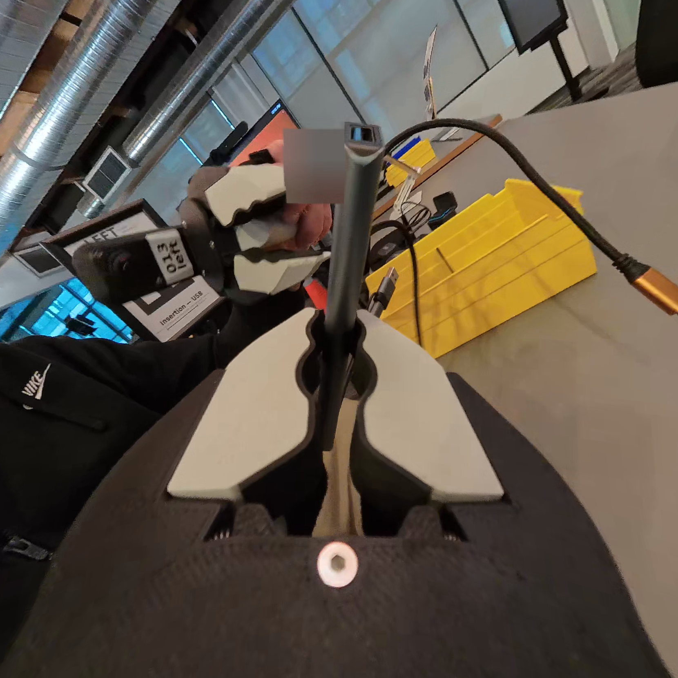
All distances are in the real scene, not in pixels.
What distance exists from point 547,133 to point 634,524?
1.11 m

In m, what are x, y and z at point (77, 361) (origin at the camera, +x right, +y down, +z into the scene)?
(-0.328, 0.028, 0.409)

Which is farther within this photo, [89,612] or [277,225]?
[277,225]

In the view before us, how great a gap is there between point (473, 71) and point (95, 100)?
4.23 meters

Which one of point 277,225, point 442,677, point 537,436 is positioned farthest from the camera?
point 537,436

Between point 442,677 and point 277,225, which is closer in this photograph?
point 442,677

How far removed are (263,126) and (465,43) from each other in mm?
2815

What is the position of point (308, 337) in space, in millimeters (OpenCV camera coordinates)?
(-10, 0, 107)

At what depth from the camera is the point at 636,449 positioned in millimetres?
235

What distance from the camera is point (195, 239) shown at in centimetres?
26.4

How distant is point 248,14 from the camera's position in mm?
3417

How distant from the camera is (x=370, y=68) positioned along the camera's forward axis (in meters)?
4.19

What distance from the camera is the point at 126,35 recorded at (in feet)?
8.25

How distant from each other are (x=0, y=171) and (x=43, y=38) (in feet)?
4.93

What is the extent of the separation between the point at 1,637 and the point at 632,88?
429.9 cm

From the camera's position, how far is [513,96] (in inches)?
163.51

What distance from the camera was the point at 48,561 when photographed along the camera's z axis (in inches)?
10.58

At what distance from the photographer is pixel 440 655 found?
1.62 inches

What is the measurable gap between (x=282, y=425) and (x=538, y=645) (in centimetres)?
5.5

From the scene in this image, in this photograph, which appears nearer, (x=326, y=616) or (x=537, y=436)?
(x=326, y=616)

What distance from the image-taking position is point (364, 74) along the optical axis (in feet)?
13.88

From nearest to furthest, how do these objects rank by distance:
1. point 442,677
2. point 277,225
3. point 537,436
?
point 442,677 < point 277,225 < point 537,436

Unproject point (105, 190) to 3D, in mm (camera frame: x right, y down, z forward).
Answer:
(-3092, -1960, 4313)
